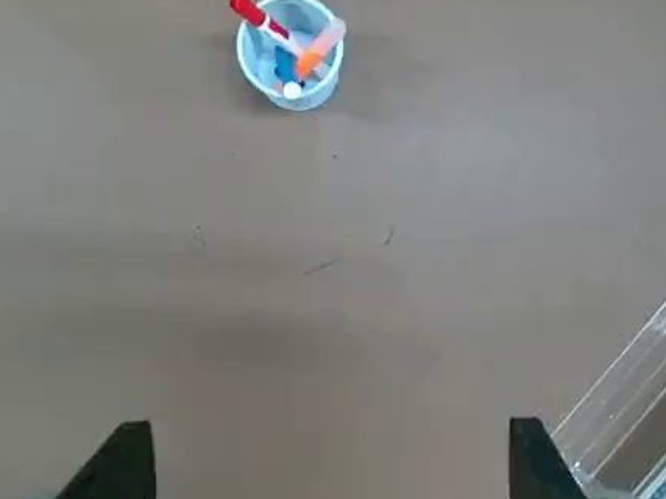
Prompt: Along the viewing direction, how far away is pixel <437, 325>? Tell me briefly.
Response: Around 61.9 cm.

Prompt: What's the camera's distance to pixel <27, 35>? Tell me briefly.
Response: The depth is 61.4 cm.

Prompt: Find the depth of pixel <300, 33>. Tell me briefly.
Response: The camera is 56.7 cm from pixel <300, 33>.

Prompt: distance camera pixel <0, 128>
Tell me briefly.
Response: It's 62.3 cm away.

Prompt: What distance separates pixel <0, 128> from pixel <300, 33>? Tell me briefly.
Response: Looks like 32.1 cm.

